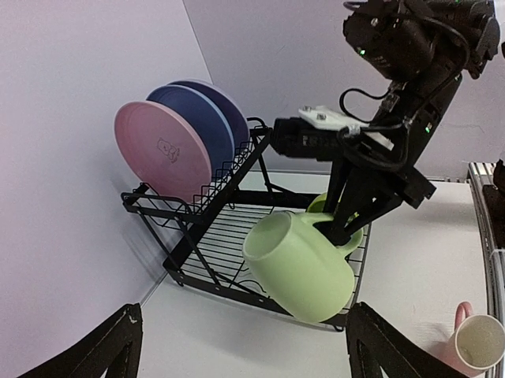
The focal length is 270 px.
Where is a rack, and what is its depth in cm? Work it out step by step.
Location: (215, 236)
Endpoints: (171, 276), (297, 192)
Span in pixels = √((297 - 171)² + (276 - 192)²) = 151 px
Actual span ≈ 35.0 cm
Depth = focal length × actual span / span in pixels = 270 × 35.0 / 151 = 62.6 cm
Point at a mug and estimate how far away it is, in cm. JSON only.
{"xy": [301, 269], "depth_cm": 21.6}
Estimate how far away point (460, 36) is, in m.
0.16
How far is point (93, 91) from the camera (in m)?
0.48
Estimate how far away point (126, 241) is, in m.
0.57
